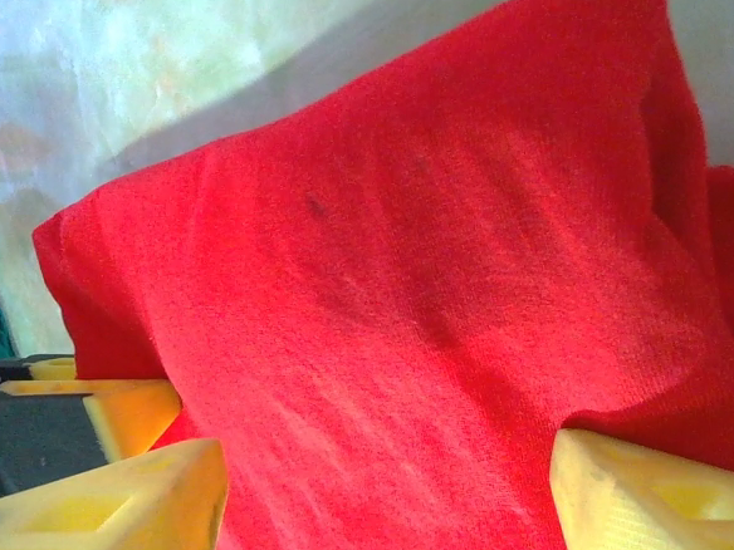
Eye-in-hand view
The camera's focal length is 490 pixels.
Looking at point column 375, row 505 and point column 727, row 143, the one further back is point column 375, row 505.
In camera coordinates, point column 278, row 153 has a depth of 12.0 centimeters.
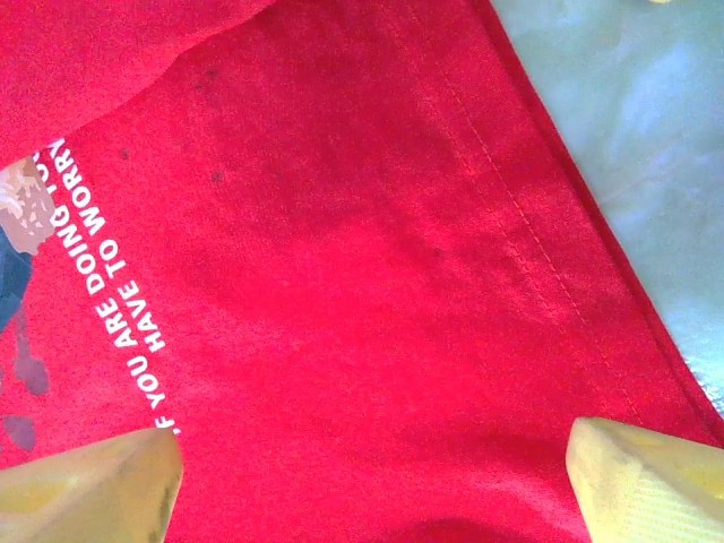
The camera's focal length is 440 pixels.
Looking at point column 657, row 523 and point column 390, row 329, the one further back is point column 390, row 329.
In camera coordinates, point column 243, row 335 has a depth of 15.0 centimeters.
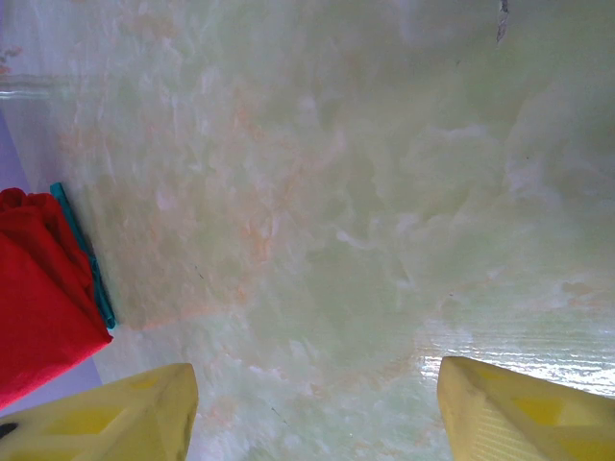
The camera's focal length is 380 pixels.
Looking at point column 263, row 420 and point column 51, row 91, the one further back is point column 51, row 91.
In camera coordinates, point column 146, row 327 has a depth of 40.7 centimeters.
